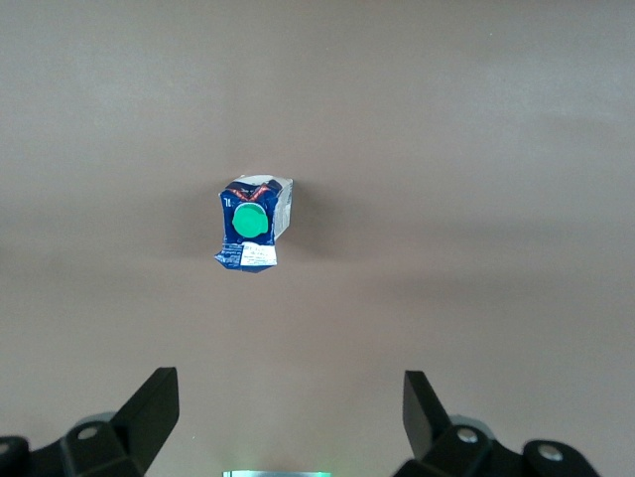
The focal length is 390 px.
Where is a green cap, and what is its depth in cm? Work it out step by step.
Position in the image: (250, 221)
Opposite edges: (242, 203), (256, 235)
Apparent size = √((256 − 242)² + (235 − 203)²) = 35 px
Actual size ≈ 3.3 cm
Distance from the camera = focal length × actual size ÷ apparent size = 390 × 3.3 ÷ 35 = 36.8 cm
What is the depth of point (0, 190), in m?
0.550
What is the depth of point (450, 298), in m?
0.605
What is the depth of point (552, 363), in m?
0.639
